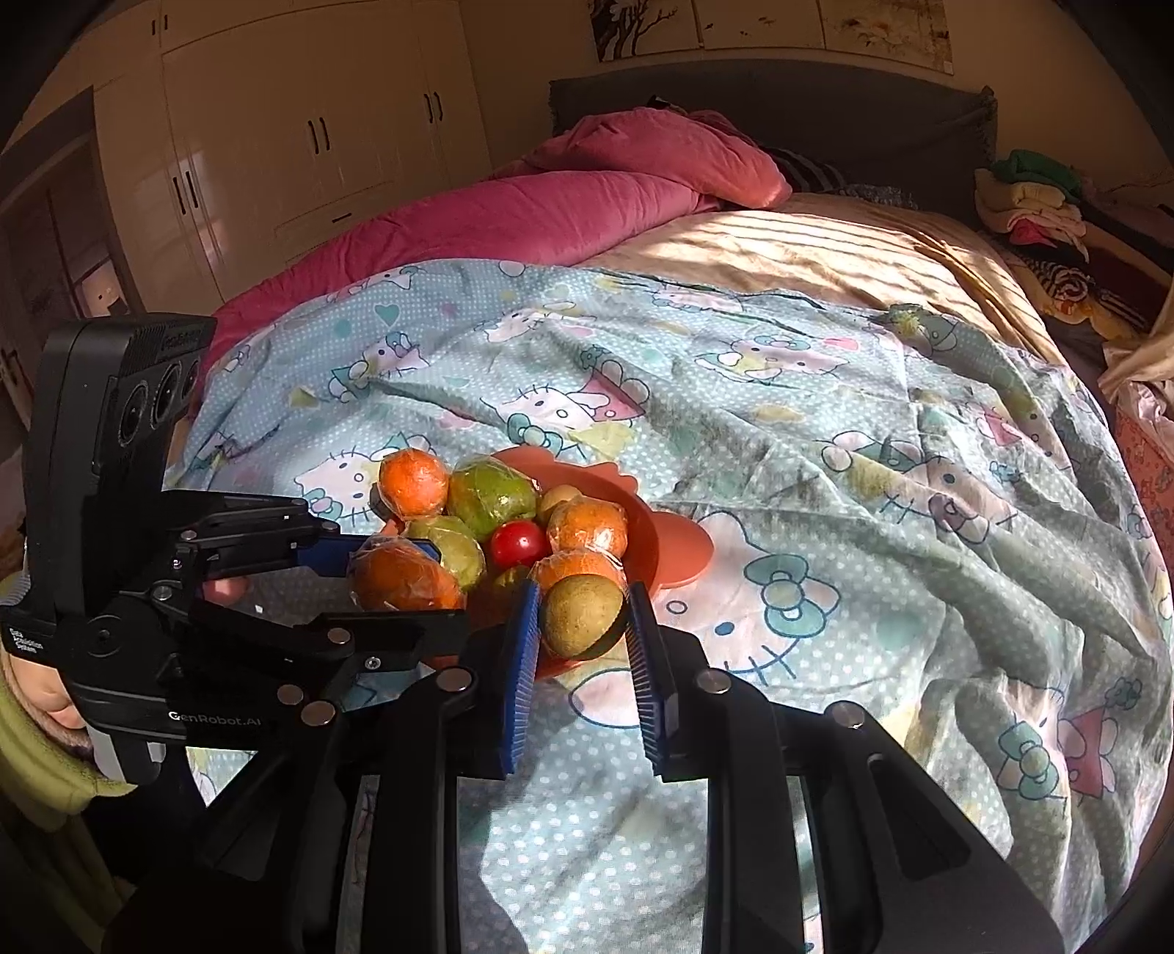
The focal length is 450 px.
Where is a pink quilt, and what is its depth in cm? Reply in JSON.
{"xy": [617, 177], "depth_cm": 68.1}
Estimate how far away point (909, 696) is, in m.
0.133
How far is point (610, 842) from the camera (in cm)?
12.0
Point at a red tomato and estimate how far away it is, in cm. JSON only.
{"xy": [519, 541], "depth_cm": 20.5}
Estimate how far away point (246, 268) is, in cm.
157.6
